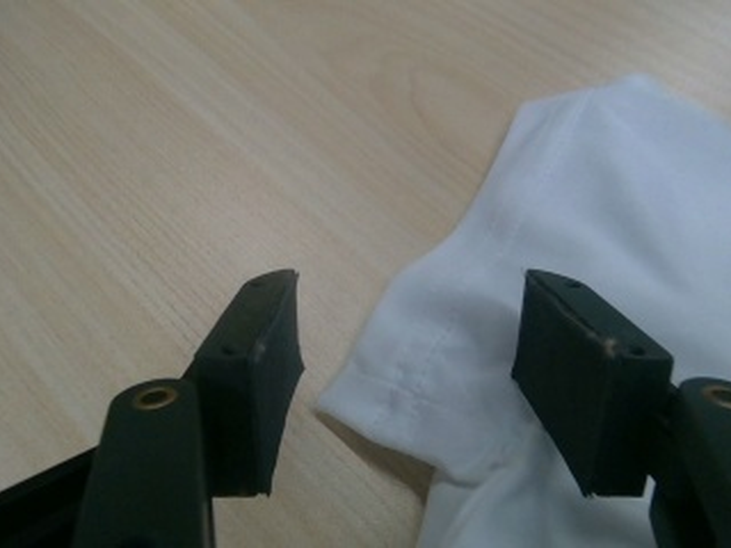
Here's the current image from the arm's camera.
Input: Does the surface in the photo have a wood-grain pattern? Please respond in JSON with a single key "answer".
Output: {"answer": "yes"}
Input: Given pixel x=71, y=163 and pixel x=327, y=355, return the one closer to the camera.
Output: pixel x=327, y=355
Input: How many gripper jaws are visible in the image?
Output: Two jaws
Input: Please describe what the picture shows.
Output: The picture shows the two dark jaws of a gripper positioned over a piece of white fabric lying on a light wood-grain surface.
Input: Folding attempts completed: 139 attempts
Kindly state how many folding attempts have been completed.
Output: A total of 139 folding attempts have been completed.
